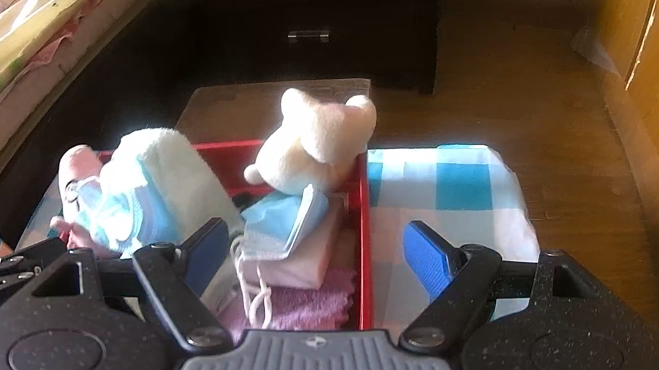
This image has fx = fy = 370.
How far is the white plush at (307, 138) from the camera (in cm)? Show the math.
Physical size ≈ 6.2 cm
Opposite edges: (280, 125), (353, 162)
Size in pixels = √((353 - 280)² + (162 - 125)²) = 82 px
Depth = focal length · physical size / size in pixels = 370 · 6.2 / 82 = 28.0 cm
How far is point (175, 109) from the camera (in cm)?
78.2
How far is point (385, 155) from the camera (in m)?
0.39
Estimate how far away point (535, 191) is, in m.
0.61
